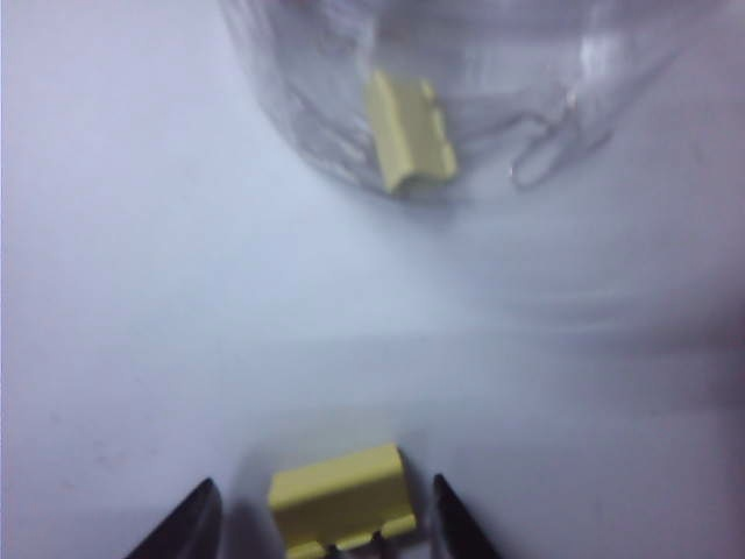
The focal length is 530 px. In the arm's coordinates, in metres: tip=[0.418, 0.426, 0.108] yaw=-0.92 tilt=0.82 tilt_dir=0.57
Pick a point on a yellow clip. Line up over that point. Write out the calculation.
Yellow clip: at (414, 150)
Spot straight below the gripper: (329, 481)
Error right in the picture ≈ 0.015 m
Error up in the picture ≈ 0.068 m
Picture right, in the arm's axes = (cos(yaw), sin(yaw)) = (cos(-0.92), sin(-0.92)) = (0.606, -0.796)
Picture up, in the arm's axes = (-sin(yaw), cos(yaw)) = (0.796, 0.606)
Move = error right × picture right + error up × picture up = 0.015 × (0.606, -0.796) + 0.068 × (0.796, 0.606) = (0.063, 0.029) m
Target = tip + move = (0.418, 0.426) + (0.063, 0.029) = (0.481, 0.455) m
Distance to move = √(0.063² + 0.029²) = 0.069 m
Lined up before moving (within 0.02 m)? 0.069 ≥ 0.02, so no
